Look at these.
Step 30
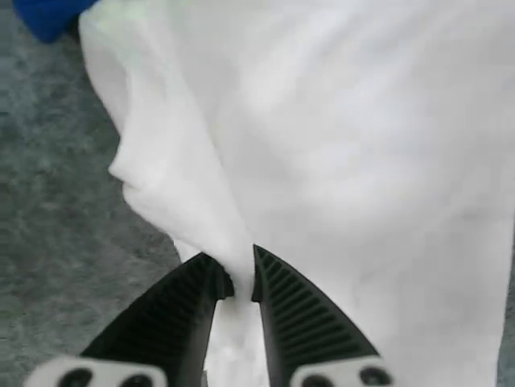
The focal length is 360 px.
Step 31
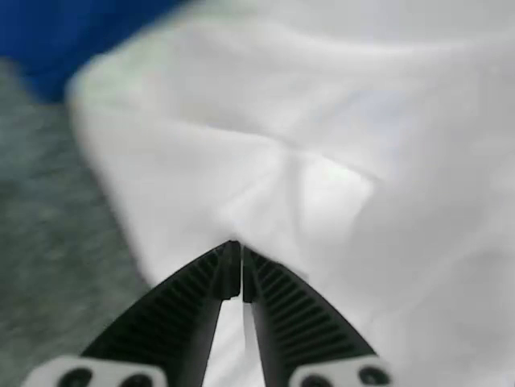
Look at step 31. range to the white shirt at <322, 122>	0.13 m
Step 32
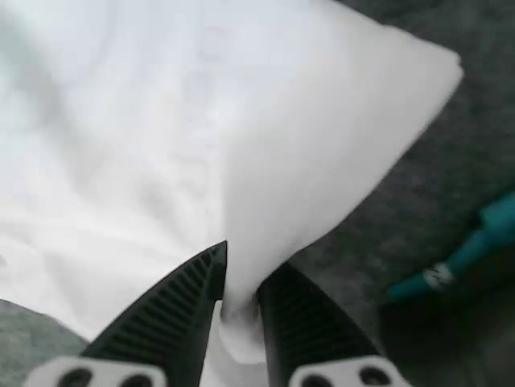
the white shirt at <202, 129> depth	0.13 m
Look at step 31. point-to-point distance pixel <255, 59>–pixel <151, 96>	0.04 m
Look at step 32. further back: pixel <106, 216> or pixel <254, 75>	Pixel <106, 216>
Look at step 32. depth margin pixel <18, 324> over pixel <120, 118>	0.05 m
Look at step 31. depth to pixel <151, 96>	0.12 m
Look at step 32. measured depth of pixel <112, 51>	0.13 m
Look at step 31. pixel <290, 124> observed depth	0.13 m
